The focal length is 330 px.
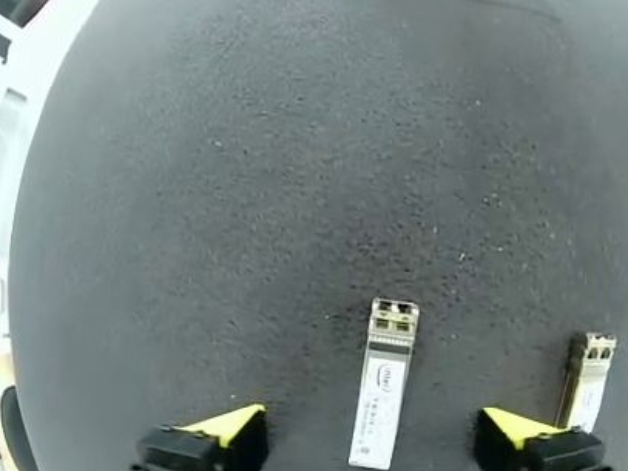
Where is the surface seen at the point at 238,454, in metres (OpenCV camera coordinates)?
(-0.026, 0.064, 0.080)

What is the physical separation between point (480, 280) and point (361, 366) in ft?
0.155

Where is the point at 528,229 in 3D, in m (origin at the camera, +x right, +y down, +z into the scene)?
(0.070, -0.005, 0.091)

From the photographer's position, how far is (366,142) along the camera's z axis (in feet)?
0.354

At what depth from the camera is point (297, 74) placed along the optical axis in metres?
0.119

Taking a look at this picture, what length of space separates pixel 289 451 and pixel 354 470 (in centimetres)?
2.4

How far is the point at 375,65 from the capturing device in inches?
4.45

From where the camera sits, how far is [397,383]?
0.288 ft

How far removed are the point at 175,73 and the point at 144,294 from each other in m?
0.103

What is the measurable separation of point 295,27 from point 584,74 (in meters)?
0.130

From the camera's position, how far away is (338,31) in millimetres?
120

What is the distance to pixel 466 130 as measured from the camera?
10.1cm

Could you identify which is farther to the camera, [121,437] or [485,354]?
[121,437]

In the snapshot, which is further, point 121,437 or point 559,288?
point 121,437

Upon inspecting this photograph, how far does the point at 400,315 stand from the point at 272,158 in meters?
0.069

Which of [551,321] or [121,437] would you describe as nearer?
[551,321]

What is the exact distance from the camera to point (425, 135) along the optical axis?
0.104 metres

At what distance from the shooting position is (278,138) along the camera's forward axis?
0.115 metres

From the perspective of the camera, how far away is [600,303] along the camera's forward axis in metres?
0.080

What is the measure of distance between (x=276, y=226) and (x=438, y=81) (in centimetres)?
8.0

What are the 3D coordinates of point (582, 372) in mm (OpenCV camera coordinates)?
(88, 42, 72)
